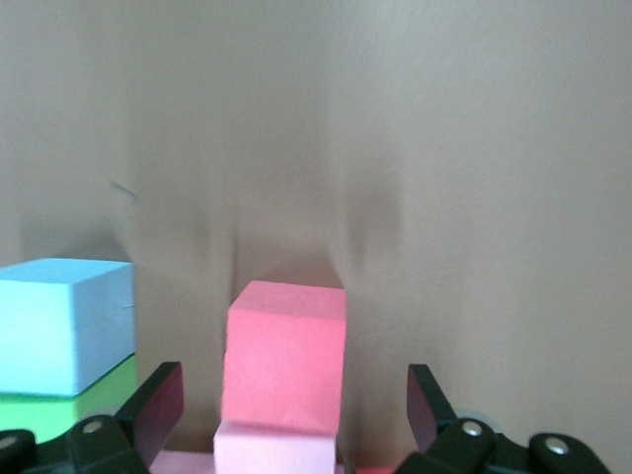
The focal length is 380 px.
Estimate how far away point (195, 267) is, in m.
0.24
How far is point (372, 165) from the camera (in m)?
0.23
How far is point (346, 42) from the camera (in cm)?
22.1
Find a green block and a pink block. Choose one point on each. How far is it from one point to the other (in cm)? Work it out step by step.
Green block: at (49, 417), depth ≈ 19.2 cm
Pink block: at (283, 357), depth ≈ 17.9 cm
Gap across the image ≈ 12.5 cm
Depth gap = 19.2 - 17.9 = 1.3 cm
Straight-line distance = √(gap across the image² + depth gap²) = √(12.5² + 1.3²) = 12.6 cm
